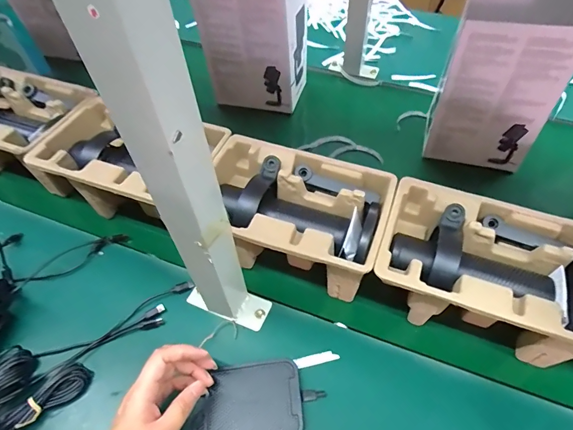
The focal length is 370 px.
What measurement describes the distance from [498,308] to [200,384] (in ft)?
0.974

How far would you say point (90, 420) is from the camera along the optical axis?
0.411 meters

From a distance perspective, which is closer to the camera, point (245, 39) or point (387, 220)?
point (387, 220)

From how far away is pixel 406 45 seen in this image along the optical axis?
2.668 ft

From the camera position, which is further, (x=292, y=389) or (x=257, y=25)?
(x=257, y=25)

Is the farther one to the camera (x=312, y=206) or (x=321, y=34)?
(x=321, y=34)

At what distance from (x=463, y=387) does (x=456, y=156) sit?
0.346 meters

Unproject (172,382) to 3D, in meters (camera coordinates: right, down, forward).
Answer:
(-0.117, 0.172, 0.388)

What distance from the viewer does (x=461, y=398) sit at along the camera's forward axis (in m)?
0.401

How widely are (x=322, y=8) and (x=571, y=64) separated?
656 millimetres

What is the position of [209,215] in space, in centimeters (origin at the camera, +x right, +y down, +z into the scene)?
(-6.3, 0.0, 31.0)

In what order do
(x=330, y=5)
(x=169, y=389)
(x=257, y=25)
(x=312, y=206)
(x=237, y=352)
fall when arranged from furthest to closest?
(x=330, y=5)
(x=257, y=25)
(x=312, y=206)
(x=237, y=352)
(x=169, y=389)

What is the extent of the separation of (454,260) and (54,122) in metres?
0.537

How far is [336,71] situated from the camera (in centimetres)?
75.2

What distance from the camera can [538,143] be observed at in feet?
2.276

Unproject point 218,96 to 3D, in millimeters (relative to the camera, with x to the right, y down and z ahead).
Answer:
(-123, -216, 684)

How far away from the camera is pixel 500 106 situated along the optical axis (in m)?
0.494

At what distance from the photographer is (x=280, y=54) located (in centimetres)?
59.7

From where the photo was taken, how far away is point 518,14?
48.1 centimetres

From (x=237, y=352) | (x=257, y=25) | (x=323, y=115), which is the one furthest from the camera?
(x=323, y=115)

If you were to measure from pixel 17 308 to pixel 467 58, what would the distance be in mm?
646

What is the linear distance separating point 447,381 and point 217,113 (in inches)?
22.30

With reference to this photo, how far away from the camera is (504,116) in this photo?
0.505m
